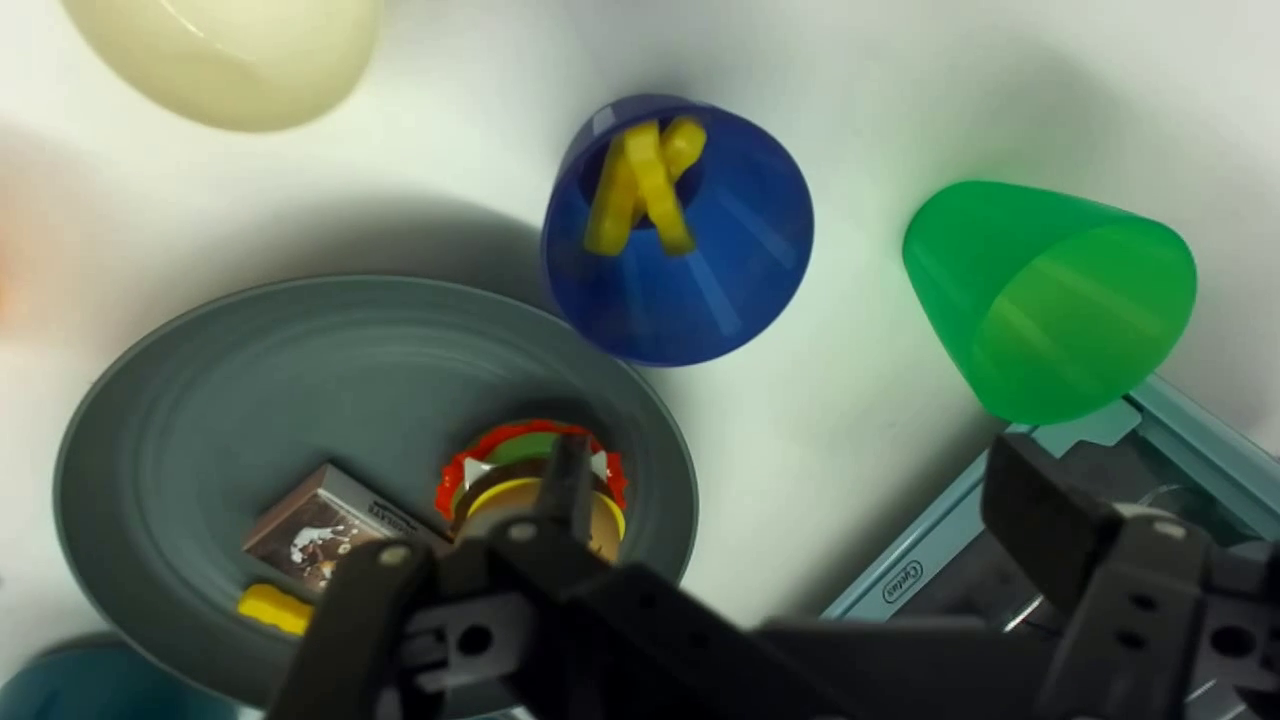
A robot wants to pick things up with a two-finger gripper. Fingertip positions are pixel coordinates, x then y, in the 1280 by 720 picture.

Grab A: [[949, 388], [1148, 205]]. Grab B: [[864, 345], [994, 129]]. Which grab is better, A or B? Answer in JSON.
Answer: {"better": "A", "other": "slips"}

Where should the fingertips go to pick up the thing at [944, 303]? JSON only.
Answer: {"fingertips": [[929, 372], [1120, 176]]}

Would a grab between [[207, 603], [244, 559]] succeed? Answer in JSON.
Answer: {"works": false, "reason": "misses"}

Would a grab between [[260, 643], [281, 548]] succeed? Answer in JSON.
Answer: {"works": false, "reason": "blocked"}

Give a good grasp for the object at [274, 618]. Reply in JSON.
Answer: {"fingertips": [[227, 585], [311, 608]]}

